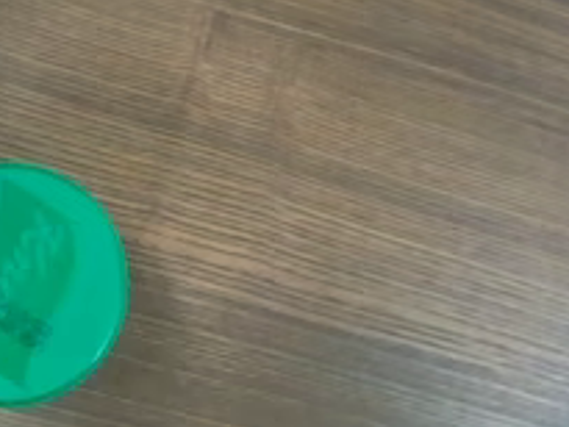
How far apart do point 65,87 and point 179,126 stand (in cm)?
4.5

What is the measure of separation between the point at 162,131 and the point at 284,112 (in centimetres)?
4.8

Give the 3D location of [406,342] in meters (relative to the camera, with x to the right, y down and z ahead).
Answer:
(0.044, 0.049, 0.361)

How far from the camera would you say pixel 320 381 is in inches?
13.70

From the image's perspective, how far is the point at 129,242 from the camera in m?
0.32

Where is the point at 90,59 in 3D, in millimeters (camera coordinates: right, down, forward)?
(-71, -57, 323)

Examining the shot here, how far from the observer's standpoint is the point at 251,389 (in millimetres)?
338

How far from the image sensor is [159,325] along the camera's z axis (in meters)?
0.33

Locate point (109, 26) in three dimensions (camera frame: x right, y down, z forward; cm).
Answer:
(-6.5, -6.9, 32.6)

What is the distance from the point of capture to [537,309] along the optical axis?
382mm

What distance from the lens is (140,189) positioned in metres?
0.33

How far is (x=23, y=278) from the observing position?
231 mm

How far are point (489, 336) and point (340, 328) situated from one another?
0.06 m

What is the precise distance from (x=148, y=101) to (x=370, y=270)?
0.11m

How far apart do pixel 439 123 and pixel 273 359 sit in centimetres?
11.4

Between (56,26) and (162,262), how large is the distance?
3.72 inches

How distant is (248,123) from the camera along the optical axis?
343 mm

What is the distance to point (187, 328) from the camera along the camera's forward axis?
1.084 feet
